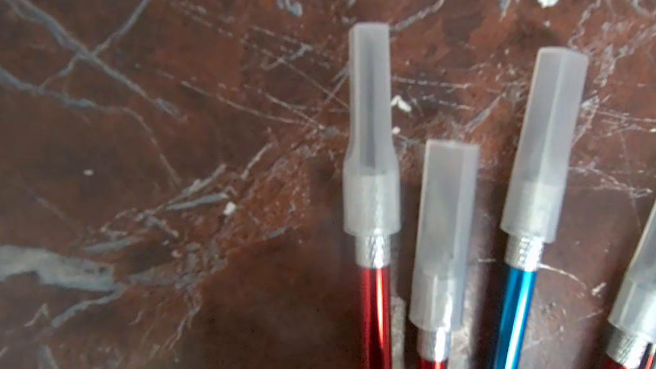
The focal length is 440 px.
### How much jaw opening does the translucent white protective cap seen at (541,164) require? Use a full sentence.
A gripper closing on the translucent white protective cap seen at (541,164) needs an opening of about 1.1 centimeters.

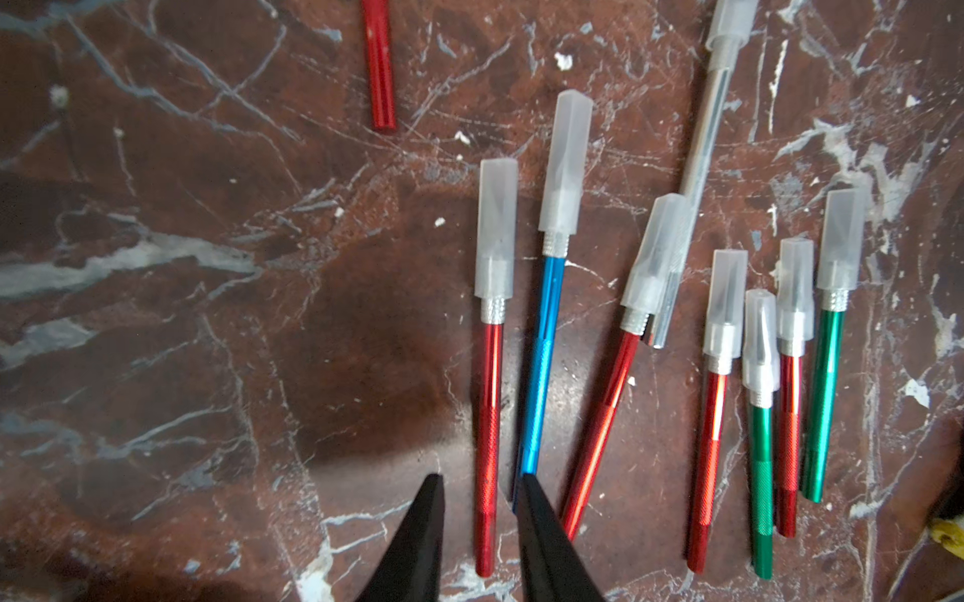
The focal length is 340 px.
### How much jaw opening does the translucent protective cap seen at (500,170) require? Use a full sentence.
A gripper closing on the translucent protective cap seen at (500,170) needs an opening of about 1.2 centimeters.

